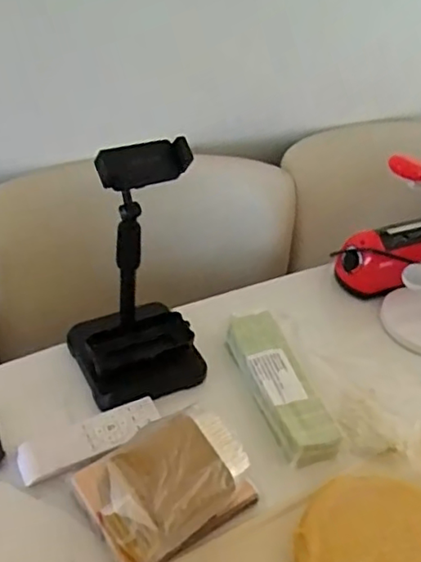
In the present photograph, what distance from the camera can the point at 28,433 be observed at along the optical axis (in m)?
0.572

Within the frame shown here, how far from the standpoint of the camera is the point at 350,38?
99.6 centimetres

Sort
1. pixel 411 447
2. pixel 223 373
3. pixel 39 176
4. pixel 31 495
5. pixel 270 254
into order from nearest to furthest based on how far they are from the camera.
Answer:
1. pixel 31 495
2. pixel 411 447
3. pixel 223 373
4. pixel 39 176
5. pixel 270 254

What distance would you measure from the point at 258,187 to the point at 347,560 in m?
0.505

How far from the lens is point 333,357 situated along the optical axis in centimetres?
70.9

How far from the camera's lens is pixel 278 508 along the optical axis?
1.811 ft

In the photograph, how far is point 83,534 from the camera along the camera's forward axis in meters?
0.514

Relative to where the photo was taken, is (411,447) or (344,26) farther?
(344,26)

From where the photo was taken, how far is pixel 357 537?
49.8 centimetres

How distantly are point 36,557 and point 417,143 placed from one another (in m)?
0.870

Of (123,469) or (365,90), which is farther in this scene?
(365,90)

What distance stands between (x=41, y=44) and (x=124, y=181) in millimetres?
127

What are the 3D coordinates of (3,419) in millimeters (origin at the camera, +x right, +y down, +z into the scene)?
(-199, 133, 585)

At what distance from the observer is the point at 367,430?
23.88 inches

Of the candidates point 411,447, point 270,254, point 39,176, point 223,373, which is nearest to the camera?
point 411,447

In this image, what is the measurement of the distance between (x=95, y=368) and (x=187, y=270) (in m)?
0.282

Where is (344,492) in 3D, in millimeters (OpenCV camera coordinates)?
(116, 183, 524)

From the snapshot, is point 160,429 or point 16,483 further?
point 16,483

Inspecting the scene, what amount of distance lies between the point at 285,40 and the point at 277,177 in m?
0.247

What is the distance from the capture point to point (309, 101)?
1150 mm

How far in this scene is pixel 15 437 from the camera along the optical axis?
56.9cm

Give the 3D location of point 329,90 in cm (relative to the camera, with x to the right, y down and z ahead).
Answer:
(22.1, -35.5, 111.1)

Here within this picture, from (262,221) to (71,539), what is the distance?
1.638 feet
